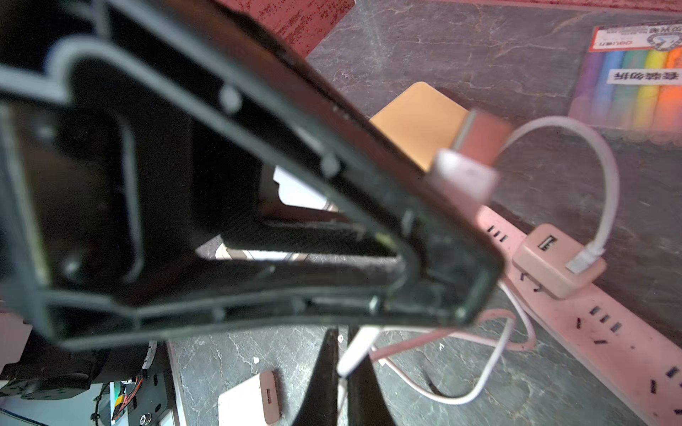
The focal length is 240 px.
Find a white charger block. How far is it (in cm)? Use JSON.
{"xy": [247, 404], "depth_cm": 25.4}
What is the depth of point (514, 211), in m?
0.248
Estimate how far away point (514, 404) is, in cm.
19.1
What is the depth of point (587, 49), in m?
0.286
